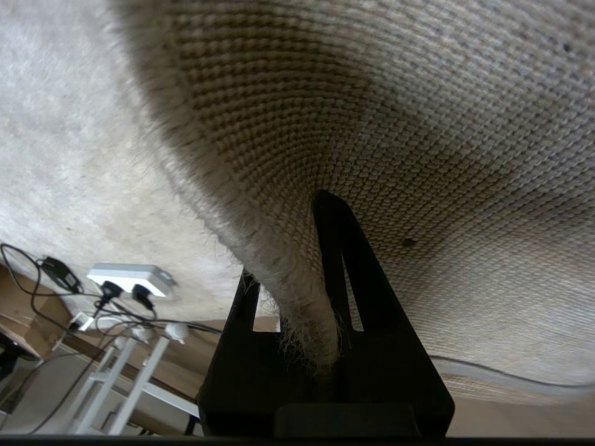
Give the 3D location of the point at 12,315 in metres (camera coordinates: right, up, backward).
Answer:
(-0.779, -0.252, -1.020)

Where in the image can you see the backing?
[460,155]

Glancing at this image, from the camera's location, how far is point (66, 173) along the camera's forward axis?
0.494 m

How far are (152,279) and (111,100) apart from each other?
1.254ft

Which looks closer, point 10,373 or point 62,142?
point 62,142

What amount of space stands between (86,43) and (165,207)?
21.9 cm

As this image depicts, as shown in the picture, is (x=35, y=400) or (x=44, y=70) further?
(x=35, y=400)

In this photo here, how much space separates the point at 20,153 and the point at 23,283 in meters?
0.724

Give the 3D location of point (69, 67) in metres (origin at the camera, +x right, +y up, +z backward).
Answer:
(-0.197, 0.135, -0.331)

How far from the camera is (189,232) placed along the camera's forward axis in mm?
515

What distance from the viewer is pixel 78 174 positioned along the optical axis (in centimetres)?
48.6

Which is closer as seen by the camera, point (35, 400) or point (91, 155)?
point (91, 155)

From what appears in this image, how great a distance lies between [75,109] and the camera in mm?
378

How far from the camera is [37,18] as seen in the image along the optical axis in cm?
29.7

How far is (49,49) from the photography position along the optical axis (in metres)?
0.320

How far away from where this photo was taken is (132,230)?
57.2 cm

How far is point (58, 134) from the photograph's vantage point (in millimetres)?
422

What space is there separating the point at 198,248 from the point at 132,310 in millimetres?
536
